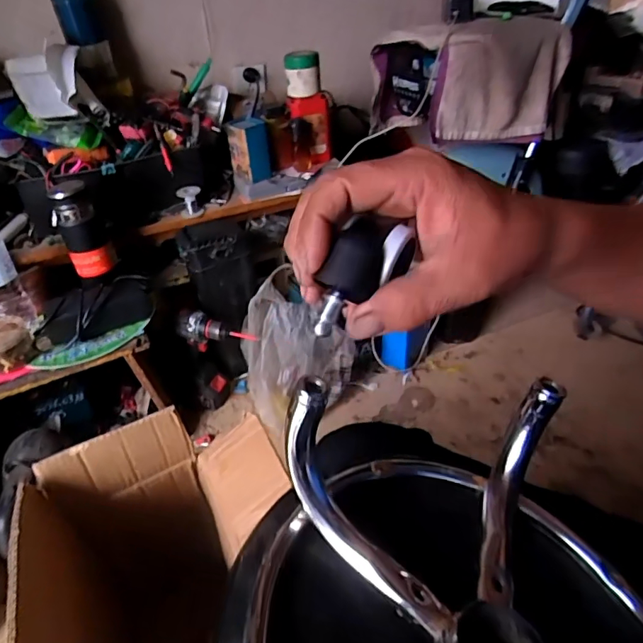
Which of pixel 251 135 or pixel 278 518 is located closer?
pixel 278 518

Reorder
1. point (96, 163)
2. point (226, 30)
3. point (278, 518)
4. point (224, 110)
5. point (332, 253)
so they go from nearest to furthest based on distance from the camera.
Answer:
point (332, 253) → point (278, 518) → point (96, 163) → point (224, 110) → point (226, 30)

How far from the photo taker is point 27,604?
448 mm

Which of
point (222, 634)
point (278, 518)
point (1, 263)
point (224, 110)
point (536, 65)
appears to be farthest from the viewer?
point (224, 110)

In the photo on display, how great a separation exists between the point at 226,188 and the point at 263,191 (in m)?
0.104

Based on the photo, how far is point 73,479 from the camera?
0.548m

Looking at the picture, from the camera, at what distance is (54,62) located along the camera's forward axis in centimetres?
87.8

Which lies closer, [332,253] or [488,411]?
[332,253]

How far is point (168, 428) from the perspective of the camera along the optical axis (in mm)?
585

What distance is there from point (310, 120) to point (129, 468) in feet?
2.703

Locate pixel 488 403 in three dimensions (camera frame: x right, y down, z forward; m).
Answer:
(0.364, 0.173, 1.134)

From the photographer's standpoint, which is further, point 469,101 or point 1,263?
point 469,101

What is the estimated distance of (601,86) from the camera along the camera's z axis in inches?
56.61

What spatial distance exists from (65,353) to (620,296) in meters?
0.819

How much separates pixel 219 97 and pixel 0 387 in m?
0.812

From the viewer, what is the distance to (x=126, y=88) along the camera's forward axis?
3.663 feet

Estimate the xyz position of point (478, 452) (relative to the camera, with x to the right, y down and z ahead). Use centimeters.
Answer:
(32.2, 26.5, 108.2)

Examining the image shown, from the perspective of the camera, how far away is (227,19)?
4.609 feet

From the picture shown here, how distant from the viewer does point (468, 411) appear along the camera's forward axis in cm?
113.0

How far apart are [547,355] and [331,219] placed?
102.3 cm

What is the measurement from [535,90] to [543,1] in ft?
0.680

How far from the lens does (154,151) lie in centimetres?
95.7

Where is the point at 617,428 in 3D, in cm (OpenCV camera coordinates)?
(58.8, 20.6, 105.3)
